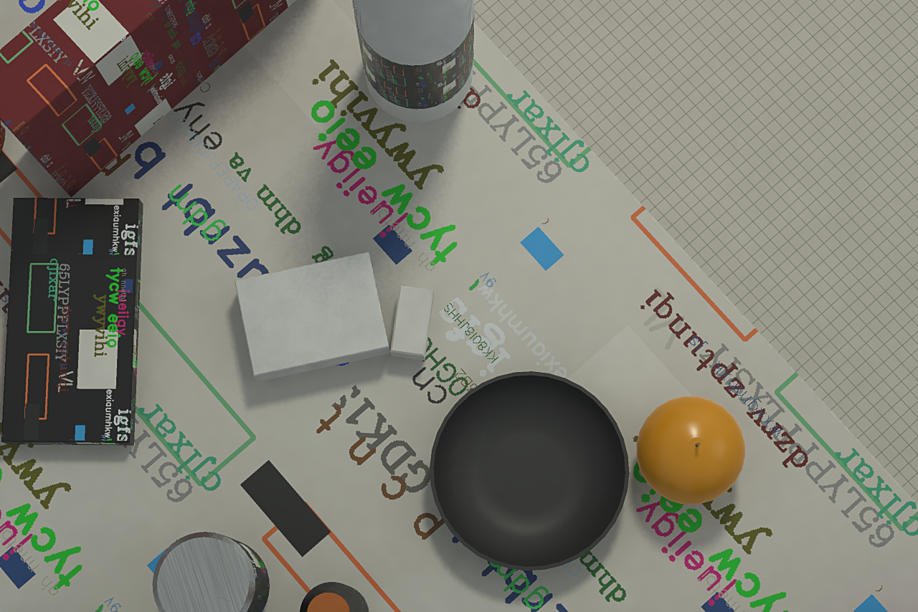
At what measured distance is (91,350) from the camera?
1.45 metres

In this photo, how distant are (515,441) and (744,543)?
195 millimetres

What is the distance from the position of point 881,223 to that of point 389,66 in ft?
3.50

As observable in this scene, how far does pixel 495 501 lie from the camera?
144.6 cm

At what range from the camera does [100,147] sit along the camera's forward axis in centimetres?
145.2

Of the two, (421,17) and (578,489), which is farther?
(578,489)

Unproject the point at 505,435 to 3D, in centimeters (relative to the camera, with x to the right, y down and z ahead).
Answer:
(3.7, 10.1, 145.5)

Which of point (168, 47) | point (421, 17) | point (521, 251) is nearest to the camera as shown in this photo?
point (421, 17)

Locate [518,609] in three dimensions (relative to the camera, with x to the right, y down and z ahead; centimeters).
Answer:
(4.6, 23.5, 143.6)

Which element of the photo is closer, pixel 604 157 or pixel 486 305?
pixel 486 305

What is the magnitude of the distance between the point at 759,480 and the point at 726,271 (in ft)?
2.71

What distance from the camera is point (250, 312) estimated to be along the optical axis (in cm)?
144.0

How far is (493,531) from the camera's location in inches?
56.54

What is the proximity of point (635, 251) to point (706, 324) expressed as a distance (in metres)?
0.08

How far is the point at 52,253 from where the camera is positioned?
1.46 m

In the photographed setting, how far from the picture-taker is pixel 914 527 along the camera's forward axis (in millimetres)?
1446

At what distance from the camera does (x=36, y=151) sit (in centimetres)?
135.7
